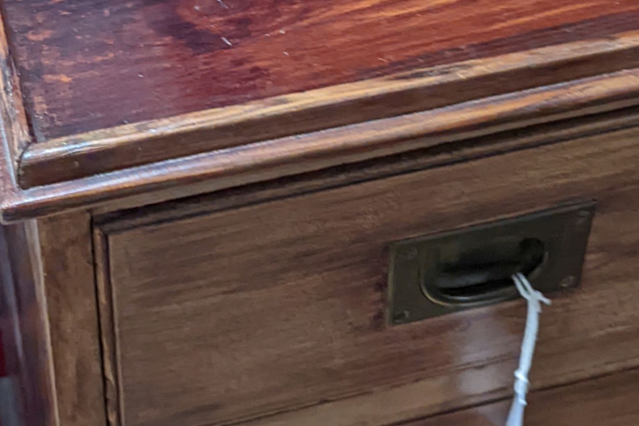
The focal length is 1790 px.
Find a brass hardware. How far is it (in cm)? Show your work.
Pixel: (487, 262)
Edges: (389, 291), (587, 233)
Apparent size = sqrt((587 - 389)^2 + (291 - 233)^2) = 206 px
True size: about 11.1 cm
Distance from the camera = focal length * true size / apparent size = 1790 * 11.1 / 206 = 96.5 cm
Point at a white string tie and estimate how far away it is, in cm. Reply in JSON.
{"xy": [521, 381], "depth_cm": 99.8}
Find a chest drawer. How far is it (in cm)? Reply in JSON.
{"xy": [340, 243], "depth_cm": 92.3}
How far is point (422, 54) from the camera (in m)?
0.88
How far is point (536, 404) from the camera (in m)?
1.04
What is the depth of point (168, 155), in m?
0.84
